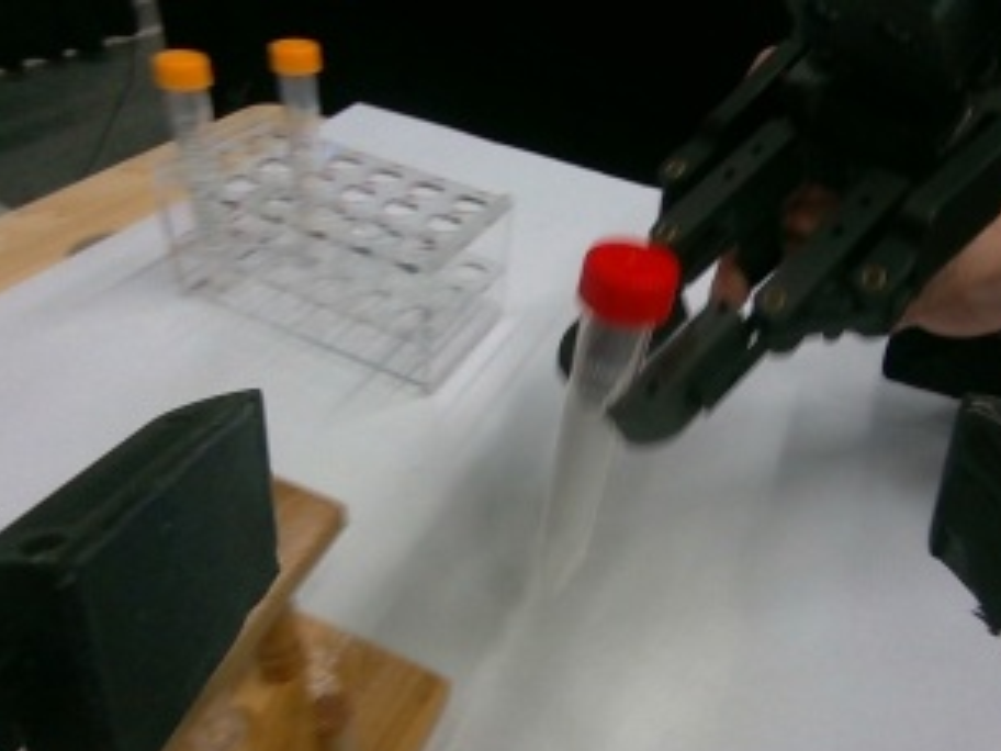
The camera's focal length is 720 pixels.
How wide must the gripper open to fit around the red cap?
Something like 2.2 cm.
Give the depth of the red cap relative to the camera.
Close to 15.5 cm.
